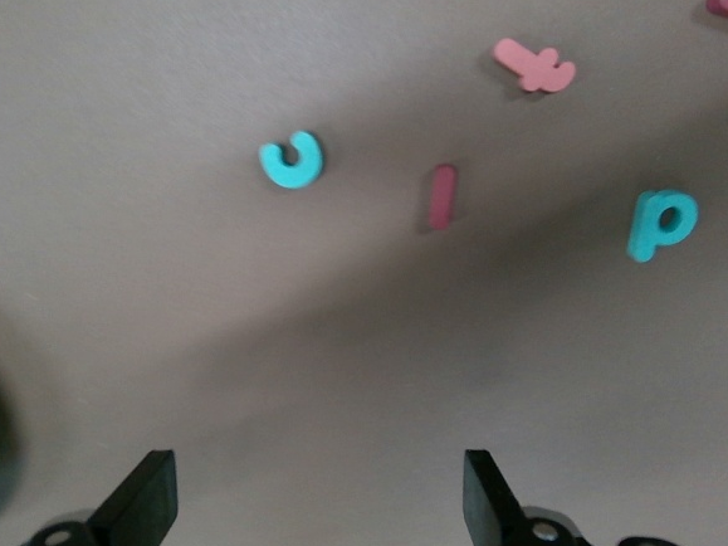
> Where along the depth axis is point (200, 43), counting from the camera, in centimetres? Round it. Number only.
20
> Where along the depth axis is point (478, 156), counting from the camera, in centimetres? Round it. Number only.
22
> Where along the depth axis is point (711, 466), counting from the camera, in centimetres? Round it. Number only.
28
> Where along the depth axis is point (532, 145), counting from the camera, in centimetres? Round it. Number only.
21
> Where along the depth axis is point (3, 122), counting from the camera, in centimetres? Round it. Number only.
20
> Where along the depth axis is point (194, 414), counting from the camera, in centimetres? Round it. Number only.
26
